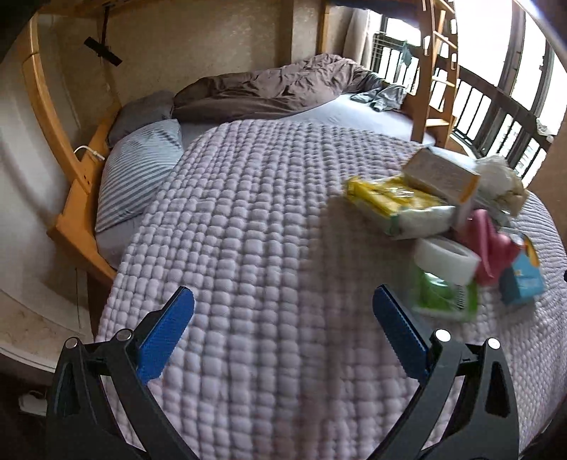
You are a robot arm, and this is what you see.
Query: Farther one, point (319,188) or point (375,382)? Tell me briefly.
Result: The more distant is point (319,188).
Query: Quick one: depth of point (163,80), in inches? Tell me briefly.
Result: About 50 inches.
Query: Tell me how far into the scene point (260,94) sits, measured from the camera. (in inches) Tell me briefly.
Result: About 43 inches from the camera.
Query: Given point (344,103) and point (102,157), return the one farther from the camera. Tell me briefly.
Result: Point (344,103), I'd say.
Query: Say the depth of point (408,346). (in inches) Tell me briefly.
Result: 3 inches or so.
